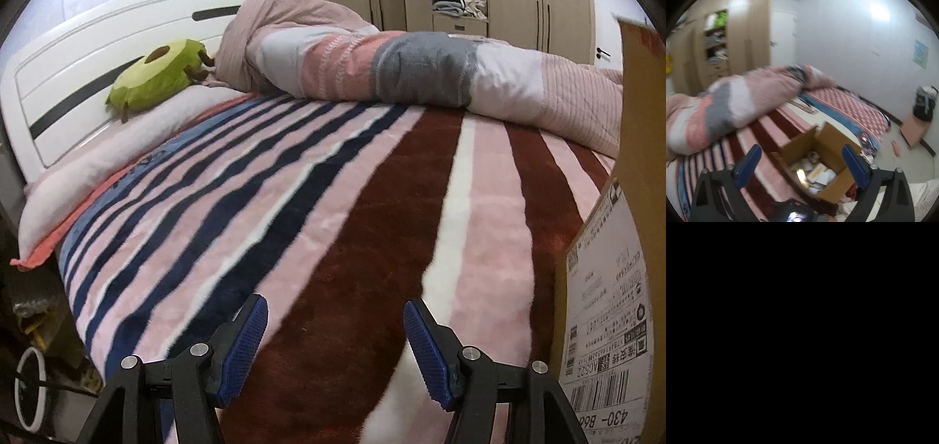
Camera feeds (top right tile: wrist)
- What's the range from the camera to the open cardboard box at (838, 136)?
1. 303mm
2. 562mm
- 1. 303mm
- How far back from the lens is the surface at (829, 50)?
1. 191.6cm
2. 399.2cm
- 1. 191.6cm
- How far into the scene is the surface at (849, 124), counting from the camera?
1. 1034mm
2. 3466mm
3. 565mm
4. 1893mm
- 3. 565mm
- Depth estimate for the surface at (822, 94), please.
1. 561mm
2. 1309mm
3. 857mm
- 3. 857mm
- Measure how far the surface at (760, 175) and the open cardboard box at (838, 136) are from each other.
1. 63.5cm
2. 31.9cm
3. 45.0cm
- 2. 31.9cm
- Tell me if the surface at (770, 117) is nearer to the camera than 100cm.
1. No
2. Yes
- 2. Yes
